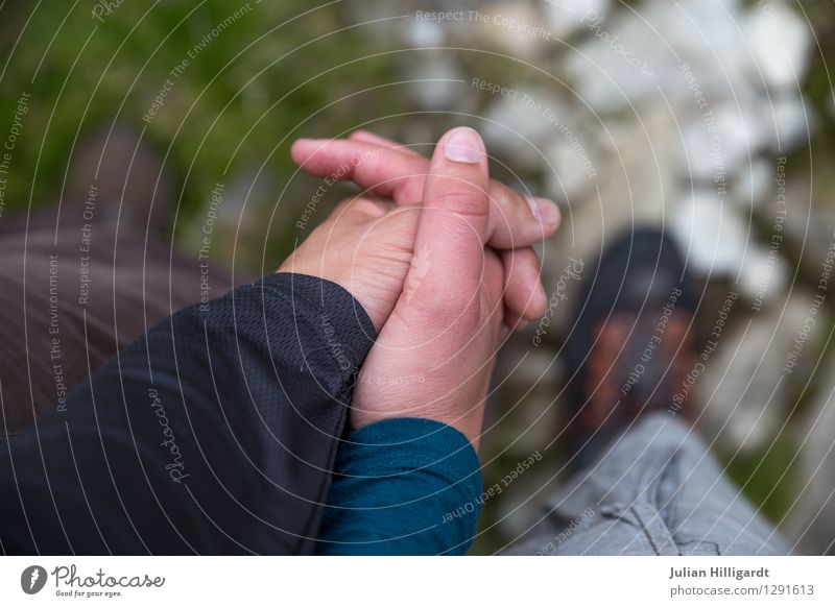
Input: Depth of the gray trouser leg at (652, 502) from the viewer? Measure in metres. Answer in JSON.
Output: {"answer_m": 0.808}
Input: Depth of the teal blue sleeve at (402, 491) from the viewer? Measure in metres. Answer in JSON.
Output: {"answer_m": 0.683}
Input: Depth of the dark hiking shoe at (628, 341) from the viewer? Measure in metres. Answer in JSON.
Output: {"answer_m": 1.128}
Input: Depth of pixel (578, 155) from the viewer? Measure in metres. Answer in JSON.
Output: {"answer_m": 1.135}
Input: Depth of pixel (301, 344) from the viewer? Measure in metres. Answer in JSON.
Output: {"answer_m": 0.679}
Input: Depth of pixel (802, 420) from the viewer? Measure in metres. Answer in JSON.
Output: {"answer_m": 1.119}
